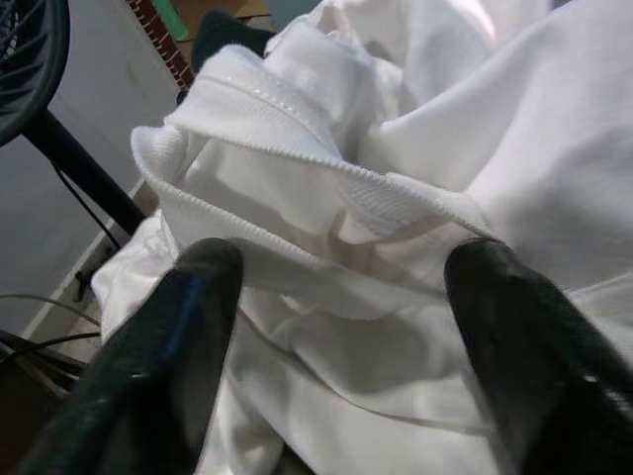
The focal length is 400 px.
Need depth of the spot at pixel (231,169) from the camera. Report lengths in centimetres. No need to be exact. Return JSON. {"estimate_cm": 11}
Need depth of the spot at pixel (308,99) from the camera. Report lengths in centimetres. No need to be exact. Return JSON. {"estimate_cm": 11}
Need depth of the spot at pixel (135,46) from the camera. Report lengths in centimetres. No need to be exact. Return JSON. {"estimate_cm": 103}
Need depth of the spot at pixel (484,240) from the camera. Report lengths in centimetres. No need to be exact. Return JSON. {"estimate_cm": 9}
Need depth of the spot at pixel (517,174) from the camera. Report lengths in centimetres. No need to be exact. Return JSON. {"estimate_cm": 9}
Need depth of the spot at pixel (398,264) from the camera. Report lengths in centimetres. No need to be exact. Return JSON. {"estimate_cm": 11}
